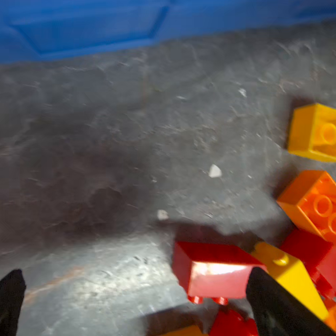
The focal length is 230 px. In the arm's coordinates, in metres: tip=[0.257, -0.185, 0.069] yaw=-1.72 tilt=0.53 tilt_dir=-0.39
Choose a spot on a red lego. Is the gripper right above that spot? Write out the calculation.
Red lego: pixel (213, 277)
Spot straight below the gripper: (120, 237)
Gap right in the picture: about 0.051 m
Gap up in the picture: about -0.015 m
Picture right, in the arm's axes = (cos(yaw), sin(yaw)) = (cos(-1.72), sin(-1.72)) = (-0.149, -0.989)
Picture up, in the arm's axes = (-sin(yaw), cos(yaw)) = (0.989, -0.149)
Move = gap right * picture right + gap up * picture up = 0.051 * (-0.149, -0.989) + (-0.015) * (0.989, -0.149) = (-0.022, -0.048) m
Goal = tip + move = (0.257, -0.185) + (-0.022, -0.048) = (0.235, -0.233) m
Length of the move = sqrt((-0.022)^2 + (-0.048)^2) = 0.053 m
Lined up (within 0.02 m)? 0.053 >= 0.02, so no
